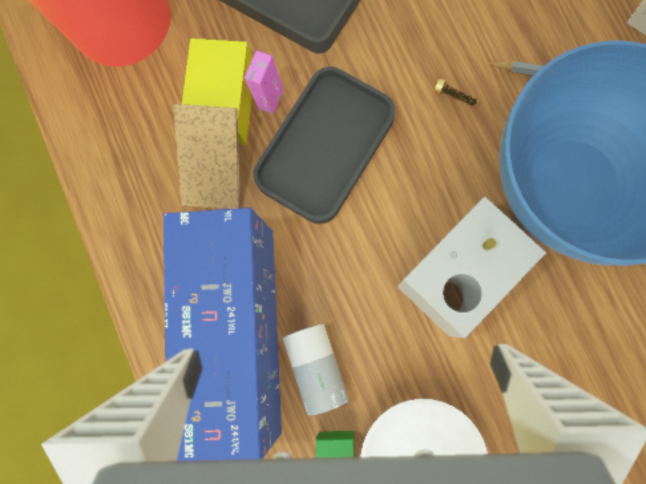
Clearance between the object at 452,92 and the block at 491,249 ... 9.1 centimeters
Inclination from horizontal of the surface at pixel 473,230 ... 0 degrees
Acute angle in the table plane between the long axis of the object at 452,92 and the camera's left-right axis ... 28 degrees
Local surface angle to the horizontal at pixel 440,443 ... 1 degree
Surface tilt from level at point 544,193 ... 0 degrees
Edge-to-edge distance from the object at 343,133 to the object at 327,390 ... 8.2 centimeters
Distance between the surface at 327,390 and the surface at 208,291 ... 11.1 centimeters
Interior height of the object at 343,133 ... 0.9 centimeters
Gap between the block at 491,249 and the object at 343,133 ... 7.7 centimeters
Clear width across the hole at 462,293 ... 2.6 centimeters
